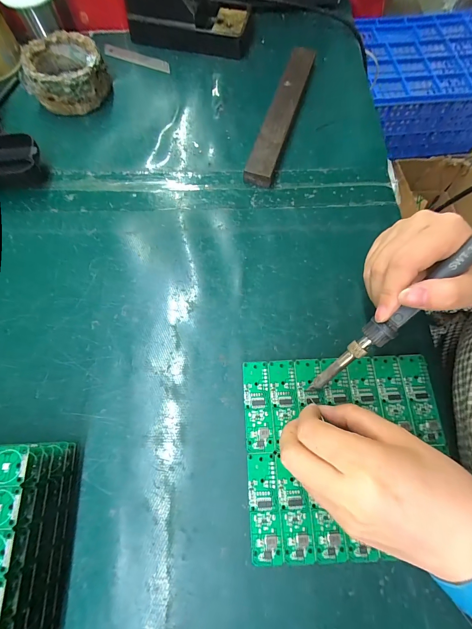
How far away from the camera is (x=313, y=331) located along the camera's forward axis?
0.264 m

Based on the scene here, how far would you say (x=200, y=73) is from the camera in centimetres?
37.0

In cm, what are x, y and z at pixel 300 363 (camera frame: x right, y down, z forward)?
(5.4, 4.1, 24.2)

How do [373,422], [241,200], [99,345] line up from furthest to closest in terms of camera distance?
[241,200] > [99,345] > [373,422]

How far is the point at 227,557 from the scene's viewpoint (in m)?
0.206

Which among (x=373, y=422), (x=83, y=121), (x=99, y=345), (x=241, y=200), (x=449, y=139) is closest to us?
(x=373, y=422)

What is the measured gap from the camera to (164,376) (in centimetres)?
25.0

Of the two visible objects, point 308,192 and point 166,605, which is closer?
point 166,605

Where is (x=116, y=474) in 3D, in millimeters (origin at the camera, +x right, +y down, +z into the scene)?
(-92, 123, 224)

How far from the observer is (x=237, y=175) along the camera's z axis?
0.319 meters

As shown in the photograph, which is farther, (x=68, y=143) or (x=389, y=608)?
(x=68, y=143)

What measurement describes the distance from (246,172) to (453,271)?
0.214 metres

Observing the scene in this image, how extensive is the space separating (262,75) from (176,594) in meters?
0.527

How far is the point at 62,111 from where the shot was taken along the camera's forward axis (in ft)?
1.112

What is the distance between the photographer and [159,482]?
0.730ft

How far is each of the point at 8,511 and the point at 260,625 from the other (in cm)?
17.7

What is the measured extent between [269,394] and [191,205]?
0.206m

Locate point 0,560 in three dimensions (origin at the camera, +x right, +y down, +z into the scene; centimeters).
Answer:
(-13.0, 13.6, 16.1)

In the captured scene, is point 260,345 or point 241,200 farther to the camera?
point 241,200

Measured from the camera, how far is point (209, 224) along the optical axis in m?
0.298

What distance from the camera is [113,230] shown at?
0.296 metres

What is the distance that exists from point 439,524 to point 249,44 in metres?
0.519

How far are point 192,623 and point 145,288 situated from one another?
0.827ft
